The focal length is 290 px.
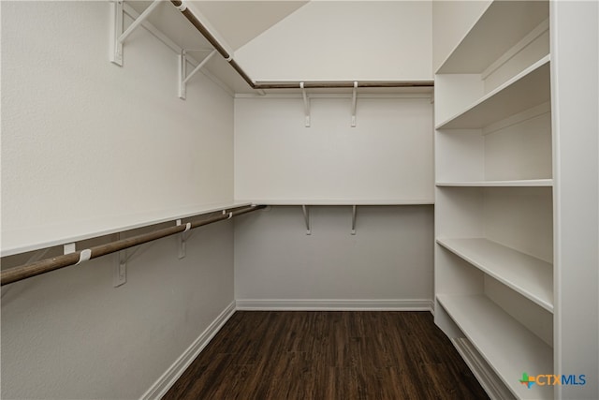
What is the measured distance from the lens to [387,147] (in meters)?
2.51

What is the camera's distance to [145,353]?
1432 mm

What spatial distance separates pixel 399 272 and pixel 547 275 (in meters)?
1.32

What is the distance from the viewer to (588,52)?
92cm

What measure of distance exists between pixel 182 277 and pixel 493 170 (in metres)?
2.12

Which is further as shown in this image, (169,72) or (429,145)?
(429,145)

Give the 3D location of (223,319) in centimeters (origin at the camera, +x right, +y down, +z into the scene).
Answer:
(-61, 96, 235)

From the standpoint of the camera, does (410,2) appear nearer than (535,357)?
No

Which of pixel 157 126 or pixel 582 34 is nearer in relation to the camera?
pixel 582 34

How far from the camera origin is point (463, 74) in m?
2.06

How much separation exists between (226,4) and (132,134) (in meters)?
1.20

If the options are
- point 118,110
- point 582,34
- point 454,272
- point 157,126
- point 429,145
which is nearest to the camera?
point 582,34

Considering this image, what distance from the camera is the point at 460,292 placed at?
2.09 m

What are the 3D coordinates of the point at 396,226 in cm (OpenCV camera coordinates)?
(84, 23, 254)

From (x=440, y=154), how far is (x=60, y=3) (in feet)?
7.07

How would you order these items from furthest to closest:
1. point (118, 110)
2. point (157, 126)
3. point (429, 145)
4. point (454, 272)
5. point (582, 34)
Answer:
point (429, 145) > point (454, 272) > point (157, 126) > point (118, 110) > point (582, 34)

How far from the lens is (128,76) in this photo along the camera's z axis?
1.31 metres

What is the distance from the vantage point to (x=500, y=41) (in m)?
1.58

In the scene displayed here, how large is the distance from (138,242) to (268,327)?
153 centimetres

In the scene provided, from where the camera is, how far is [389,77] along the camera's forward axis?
2.42 m

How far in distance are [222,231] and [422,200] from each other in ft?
5.45

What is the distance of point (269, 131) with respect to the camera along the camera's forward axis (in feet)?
8.44

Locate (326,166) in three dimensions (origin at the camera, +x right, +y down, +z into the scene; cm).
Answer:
(23, -29, 254)
